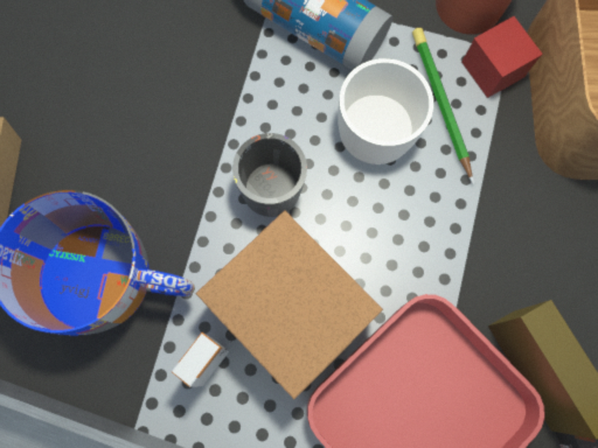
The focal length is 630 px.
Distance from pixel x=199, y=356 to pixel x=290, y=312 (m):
0.07
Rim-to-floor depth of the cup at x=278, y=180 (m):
0.05
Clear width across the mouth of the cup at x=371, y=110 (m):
0.07
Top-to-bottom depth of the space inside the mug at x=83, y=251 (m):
0.07
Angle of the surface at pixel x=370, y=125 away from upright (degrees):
90
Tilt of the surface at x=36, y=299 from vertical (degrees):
9
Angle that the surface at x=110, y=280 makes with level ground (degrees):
0
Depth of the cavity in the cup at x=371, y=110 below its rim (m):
0.05
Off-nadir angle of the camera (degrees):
14
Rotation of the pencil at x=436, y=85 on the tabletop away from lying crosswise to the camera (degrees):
74
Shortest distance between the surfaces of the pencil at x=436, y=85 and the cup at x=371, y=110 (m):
0.02
